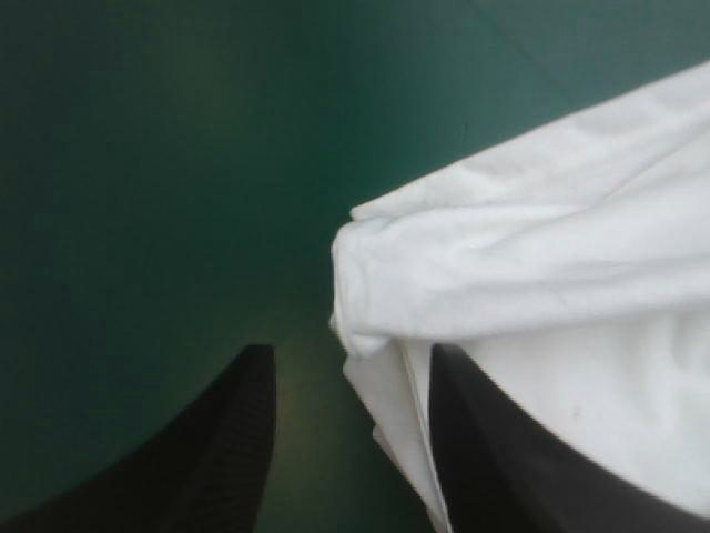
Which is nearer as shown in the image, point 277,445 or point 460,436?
point 460,436

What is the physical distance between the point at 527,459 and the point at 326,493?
182 mm

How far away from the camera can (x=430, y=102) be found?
229 mm

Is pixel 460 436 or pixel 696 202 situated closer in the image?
pixel 460 436

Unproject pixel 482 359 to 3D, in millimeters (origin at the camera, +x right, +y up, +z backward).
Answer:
(50, -46, -209)

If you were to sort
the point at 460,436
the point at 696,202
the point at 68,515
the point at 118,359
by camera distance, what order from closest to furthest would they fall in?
the point at 68,515 → the point at 460,436 → the point at 696,202 → the point at 118,359

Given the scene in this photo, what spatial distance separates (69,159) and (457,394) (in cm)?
24.7

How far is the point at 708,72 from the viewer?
0.201 metres

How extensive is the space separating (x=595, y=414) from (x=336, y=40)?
0.185 meters

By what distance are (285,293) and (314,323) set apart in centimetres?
1.9

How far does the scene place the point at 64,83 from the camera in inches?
10.80

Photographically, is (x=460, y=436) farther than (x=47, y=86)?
No

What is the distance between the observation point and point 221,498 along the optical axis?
7.7 cm

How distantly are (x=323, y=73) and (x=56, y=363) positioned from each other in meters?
0.190

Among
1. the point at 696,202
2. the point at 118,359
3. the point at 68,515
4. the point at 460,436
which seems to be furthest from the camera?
the point at 118,359

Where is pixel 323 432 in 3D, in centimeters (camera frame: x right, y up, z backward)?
(-1.2, -8.3, -23.6)

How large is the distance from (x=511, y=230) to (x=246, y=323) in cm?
12.2

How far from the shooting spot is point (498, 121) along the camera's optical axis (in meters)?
0.223

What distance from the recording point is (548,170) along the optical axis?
211mm

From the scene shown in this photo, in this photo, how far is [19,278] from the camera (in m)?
0.278

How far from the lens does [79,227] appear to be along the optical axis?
27.0cm

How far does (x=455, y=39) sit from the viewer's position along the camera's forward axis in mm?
227

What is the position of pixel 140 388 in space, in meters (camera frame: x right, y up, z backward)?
(-0.098, -0.070, -0.259)
